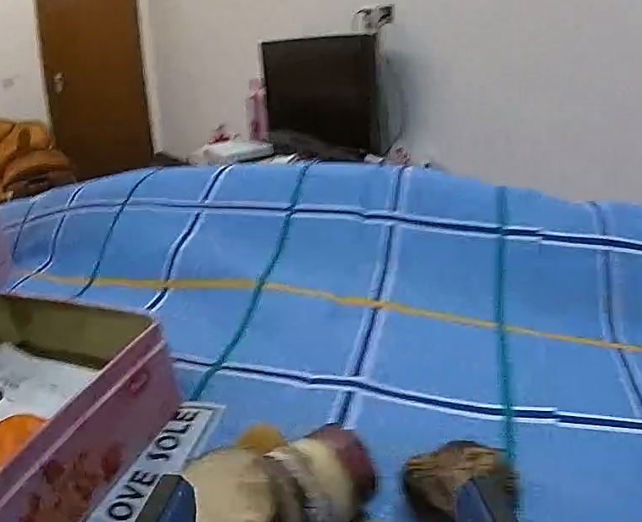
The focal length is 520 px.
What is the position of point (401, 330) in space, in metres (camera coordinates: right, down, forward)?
(0.047, 0.040, 0.297)

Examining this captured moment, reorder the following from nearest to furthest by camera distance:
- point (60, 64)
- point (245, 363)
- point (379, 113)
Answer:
point (245, 363), point (379, 113), point (60, 64)

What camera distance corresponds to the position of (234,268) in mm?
367

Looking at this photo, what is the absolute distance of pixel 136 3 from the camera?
3890 mm

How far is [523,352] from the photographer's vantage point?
0.903ft

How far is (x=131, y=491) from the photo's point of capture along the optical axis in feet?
0.64

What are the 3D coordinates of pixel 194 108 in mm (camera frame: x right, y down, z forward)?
(-881, -1101, 3506)

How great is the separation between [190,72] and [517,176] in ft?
8.76

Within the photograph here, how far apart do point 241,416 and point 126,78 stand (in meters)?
4.48

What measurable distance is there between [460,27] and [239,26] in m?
1.58

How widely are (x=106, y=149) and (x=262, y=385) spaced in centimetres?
442.2

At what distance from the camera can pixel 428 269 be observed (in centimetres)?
34.3

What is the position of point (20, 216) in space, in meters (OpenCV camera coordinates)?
(-0.326, -0.060, 0.501)

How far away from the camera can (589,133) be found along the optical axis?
1.23 meters

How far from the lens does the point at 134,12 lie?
390.2 centimetres

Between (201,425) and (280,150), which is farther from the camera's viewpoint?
(280,150)

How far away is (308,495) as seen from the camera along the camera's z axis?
0.16m

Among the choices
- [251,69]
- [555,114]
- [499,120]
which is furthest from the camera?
[251,69]

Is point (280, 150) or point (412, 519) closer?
point (412, 519)

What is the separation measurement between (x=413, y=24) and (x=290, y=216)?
1.53 meters

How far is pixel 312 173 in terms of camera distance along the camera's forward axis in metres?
0.42

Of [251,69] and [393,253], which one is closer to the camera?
[393,253]

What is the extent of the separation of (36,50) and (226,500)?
14.791ft
